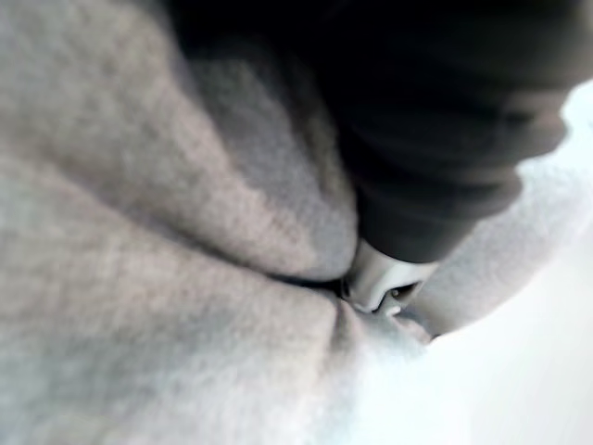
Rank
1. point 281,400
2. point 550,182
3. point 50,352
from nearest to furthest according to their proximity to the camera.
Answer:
1. point 50,352
2. point 281,400
3. point 550,182

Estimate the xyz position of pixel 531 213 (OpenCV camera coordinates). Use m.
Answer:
(0.074, -0.005, 0.091)

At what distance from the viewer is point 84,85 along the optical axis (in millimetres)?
46

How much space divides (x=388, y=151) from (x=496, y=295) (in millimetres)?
81

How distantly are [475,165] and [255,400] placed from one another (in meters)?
0.066

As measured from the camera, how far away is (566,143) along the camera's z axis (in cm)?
8.7

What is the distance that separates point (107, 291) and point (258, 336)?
0.104 feet

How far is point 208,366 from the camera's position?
5.6 centimetres

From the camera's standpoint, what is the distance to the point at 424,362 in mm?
100

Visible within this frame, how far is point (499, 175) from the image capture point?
0.060m

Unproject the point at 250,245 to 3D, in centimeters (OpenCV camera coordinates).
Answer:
(-1.3, 0.4, 6.8)

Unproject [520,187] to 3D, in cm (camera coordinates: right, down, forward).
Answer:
(5.1, -1.0, 6.6)

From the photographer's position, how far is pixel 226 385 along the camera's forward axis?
0.056 m

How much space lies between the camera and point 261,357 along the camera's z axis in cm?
6.3

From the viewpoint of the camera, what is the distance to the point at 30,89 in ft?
0.144

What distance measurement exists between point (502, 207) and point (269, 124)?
58 millimetres

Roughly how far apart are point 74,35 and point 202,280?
4.7 centimetres

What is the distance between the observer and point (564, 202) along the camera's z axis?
0.289 ft

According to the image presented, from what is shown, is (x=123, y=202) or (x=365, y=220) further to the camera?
(x=365, y=220)

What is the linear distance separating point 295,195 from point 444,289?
0.073 meters

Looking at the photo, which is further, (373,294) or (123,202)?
(373,294)

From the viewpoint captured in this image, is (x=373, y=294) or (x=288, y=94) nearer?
(x=288, y=94)

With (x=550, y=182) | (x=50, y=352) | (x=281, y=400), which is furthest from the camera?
(x=550, y=182)
